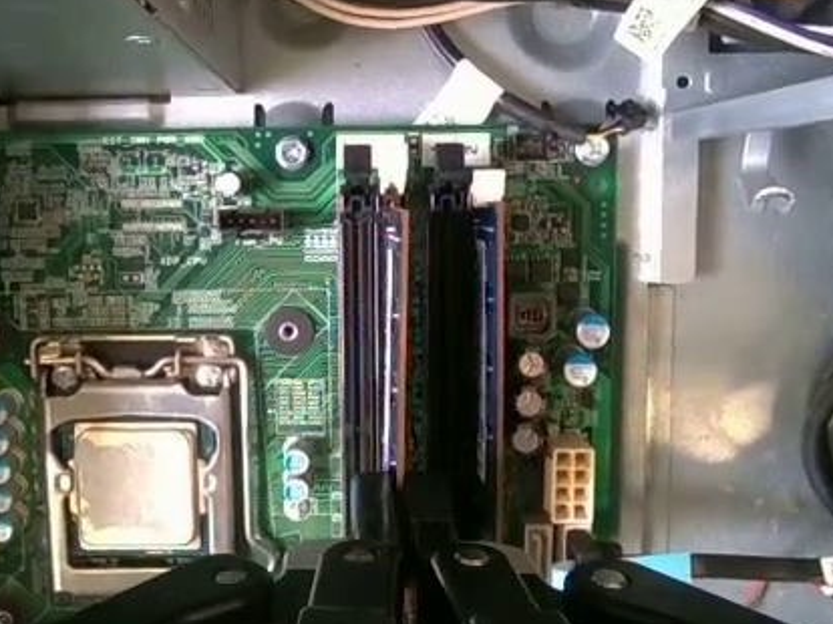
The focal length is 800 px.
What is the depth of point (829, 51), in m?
0.172
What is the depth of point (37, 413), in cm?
19.7
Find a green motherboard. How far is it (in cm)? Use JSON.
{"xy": [17, 371], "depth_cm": 19.8}
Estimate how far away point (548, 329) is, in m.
0.189
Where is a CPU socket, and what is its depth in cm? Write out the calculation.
Location: (145, 411)
Edges: (46, 469), (244, 451)
Size in pixels = √((244 − 46)² + (469 − 451)²) = 199 px
Actual size ≈ 4.9 cm
Distance from the camera = focal length × actual size / size in pixels = 800 × 4.9 / 199 = 19.7 cm
